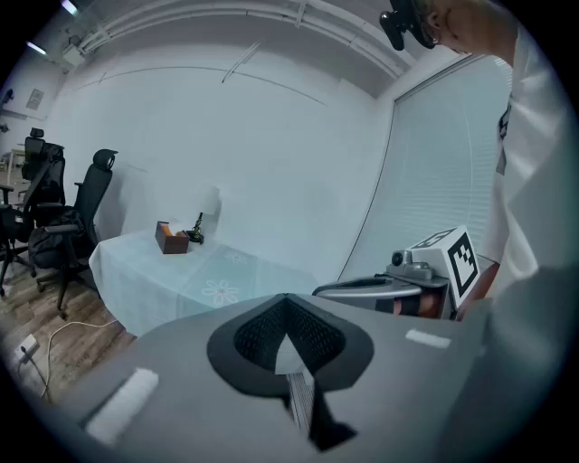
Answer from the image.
Prompt: how far away is the spot at pixel <205, 204> from the camera in this shot
Response: 75.0 cm

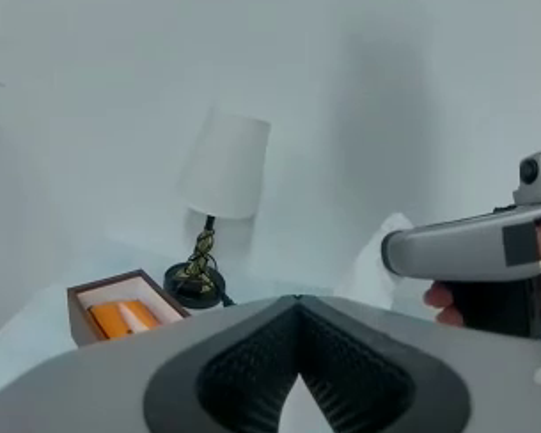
Prompt: how far away is the spot at pixel <442, 258> from the camera in this shot
Response: 11.4 cm

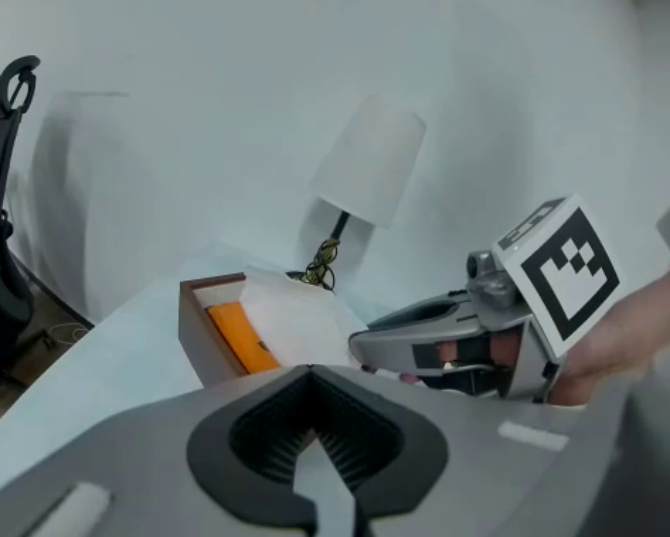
Prompt: how far away is the spot at pixel <405, 132> from the camera in this shot
Response: 27.1 cm

